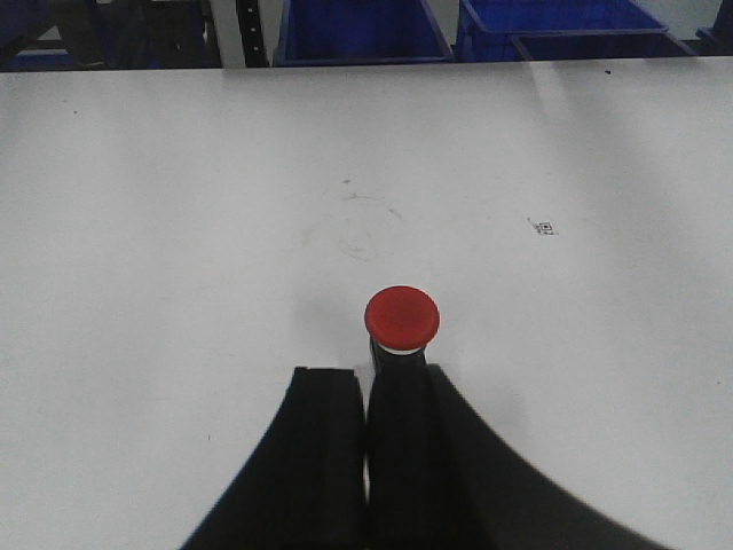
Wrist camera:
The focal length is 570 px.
closer one? the spot at <102, 230> / the spot at <163, 525>
Reply in plain English.
Answer: Between the spot at <102, 230> and the spot at <163, 525>, the one that comes first in depth is the spot at <163, 525>.
What's the distance to the spot at <91, 473> from the camera position? Reply in plain English.
Answer: The spot at <91, 473> lies at roughly 12.1in from the camera.
Judging by depth only, is the spot at <469, 521> nearer to the viewer than the spot at <365, 104>?
Answer: yes
what depth is the spot at <173, 127> at
Reply in plain English.
Answer: The spot at <173, 127> sits 19.6in from the camera.
Estimate how far from the lens the spot at <447, 73> is. Reply in plain English.
Answer: The spot at <447, 73> has a depth from the camera of 22.3in.
